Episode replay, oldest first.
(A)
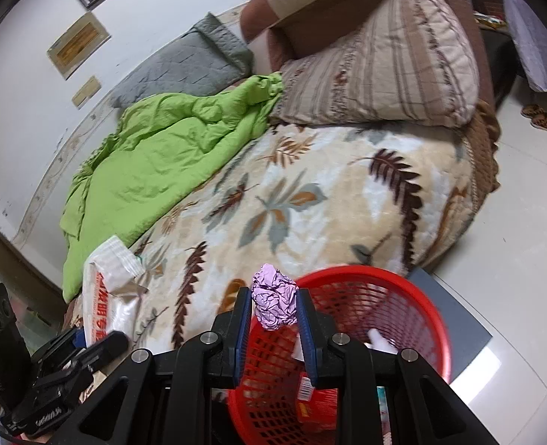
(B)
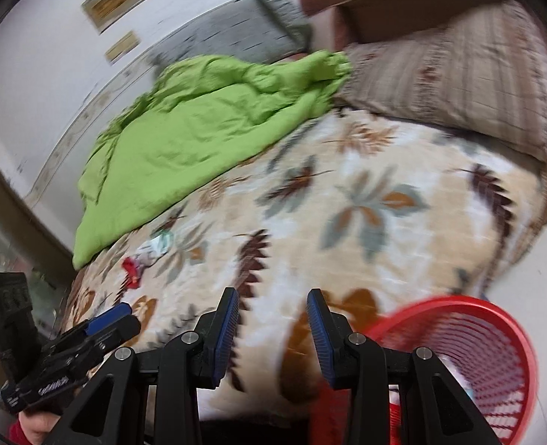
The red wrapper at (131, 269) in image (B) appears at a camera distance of 44.9 cm.
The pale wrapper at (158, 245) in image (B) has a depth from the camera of 48.2 cm.
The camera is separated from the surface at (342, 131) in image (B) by 47.6 cm.
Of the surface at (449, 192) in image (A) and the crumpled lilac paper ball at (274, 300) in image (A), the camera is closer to the crumpled lilac paper ball at (274, 300) in image (A).
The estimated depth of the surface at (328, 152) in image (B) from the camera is 44.5 cm.
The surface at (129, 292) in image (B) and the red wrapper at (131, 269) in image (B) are 5.5 cm apart.
